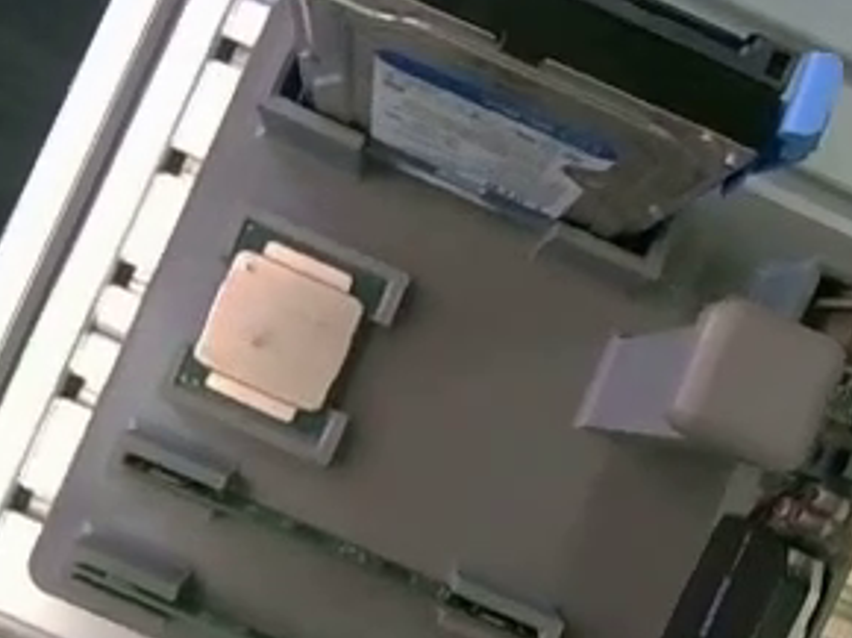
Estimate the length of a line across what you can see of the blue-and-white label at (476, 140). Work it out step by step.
True span: about 5.8 cm
Edges: (373, 94), (582, 188)
Span in the image = sqrt((582 - 373)^2 + (188 - 94)^2) = 229 px
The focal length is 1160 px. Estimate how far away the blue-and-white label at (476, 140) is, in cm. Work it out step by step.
Depth = focal length * true span / span in the image = 1160 * 5.8 / 229 = 29.4 cm
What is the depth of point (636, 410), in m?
0.305
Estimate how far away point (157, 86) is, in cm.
37.5
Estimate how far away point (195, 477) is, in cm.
34.5
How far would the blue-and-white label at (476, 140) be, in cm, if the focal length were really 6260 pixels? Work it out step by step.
Depth = focal length * true span / span in the image = 6260 * 5.8 / 229 = 158.6 cm
